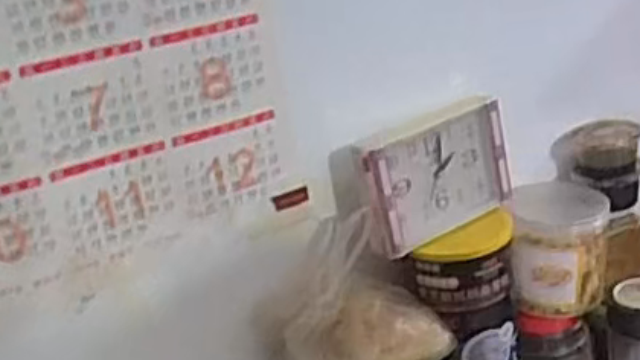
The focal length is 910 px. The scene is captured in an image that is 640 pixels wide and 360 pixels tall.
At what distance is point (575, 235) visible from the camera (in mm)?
815

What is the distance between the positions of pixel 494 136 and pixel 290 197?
0.600 feet

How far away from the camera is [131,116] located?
26.76 inches

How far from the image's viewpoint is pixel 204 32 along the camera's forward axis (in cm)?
68.2

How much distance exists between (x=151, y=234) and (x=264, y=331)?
0.14 m

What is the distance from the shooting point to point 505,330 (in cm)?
78.7

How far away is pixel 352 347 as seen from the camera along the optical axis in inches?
29.22

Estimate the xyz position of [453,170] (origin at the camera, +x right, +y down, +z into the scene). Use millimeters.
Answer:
(116, -9, 787)

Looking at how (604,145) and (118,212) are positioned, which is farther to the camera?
(604,145)

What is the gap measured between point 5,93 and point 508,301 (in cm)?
44.0

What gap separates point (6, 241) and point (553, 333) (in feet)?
1.59

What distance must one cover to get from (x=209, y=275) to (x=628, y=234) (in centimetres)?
45.1

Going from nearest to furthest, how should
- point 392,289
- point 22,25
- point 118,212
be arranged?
point 22,25
point 118,212
point 392,289

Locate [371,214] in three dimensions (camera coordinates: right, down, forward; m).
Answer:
(0.042, 0.028, 0.752)

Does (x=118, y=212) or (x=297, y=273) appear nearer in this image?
(x=118, y=212)

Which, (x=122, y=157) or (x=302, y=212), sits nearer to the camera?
(x=122, y=157)

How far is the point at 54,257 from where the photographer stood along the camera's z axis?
0.69 m

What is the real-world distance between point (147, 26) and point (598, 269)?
0.46 m

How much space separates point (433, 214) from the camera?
0.78 m

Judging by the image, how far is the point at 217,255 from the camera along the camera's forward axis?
2.456ft

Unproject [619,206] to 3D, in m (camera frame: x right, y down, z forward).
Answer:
(0.290, 0.026, 0.862)

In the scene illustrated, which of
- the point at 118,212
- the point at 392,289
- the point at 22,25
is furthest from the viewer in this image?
the point at 392,289

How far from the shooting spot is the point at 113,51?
0.66 metres
